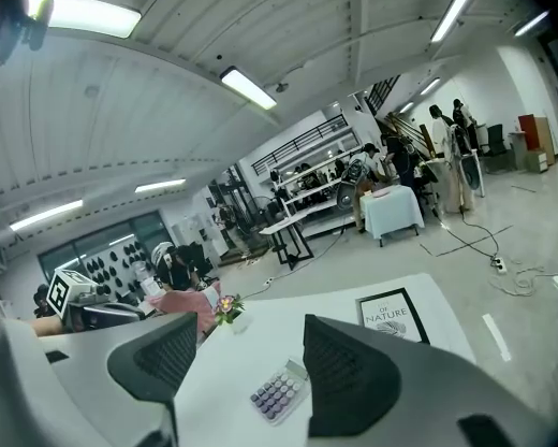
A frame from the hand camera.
In this photo, of the spot at (325, 282) and the spot at (268, 269), the one closer to the camera is the spot at (325, 282).
The vector from the spot at (117, 287) to the spot at (190, 164) has a length of 11.6 feet.
The range from the camera to the spot at (233, 291) is 9.3 feet.
distance from the spot at (119, 146) to the spot at (268, 269) is roughly 10.9 feet
The distance from the camera to the spot at (347, 257) is 7.7 feet.
From the viewpoint of this photo, the spot at (117, 287) is 8.3 feet away.
Depth-wise, the spot at (190, 164) exceeds the spot at (119, 146) by 6.4 feet.
As the crow flies, the spot at (347, 257) to the spot at (325, 282) is 1.9 feet.
